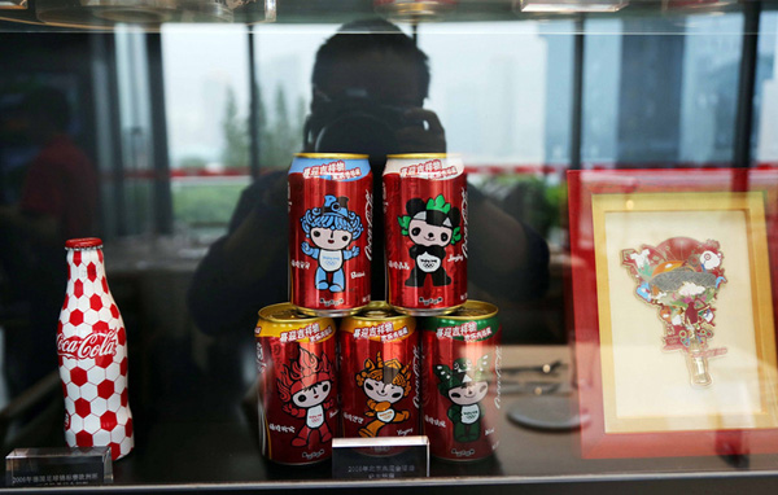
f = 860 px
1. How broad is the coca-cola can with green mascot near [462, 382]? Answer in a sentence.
Edge to edge, the coca-cola can with green mascot near [462, 382] spans 5.9 cm.
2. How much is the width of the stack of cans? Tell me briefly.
For the stack of cans, the width is 17.7 cm.
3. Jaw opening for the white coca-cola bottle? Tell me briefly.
In reality, the white coca-cola bottle is 5.0 cm wide.
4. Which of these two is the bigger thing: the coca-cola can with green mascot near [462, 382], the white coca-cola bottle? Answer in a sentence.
Looking at the coca-cola can with green mascot near [462, 382] and the white coca-cola bottle, the one that is larger in reality is the white coca-cola bottle.
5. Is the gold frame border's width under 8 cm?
No.
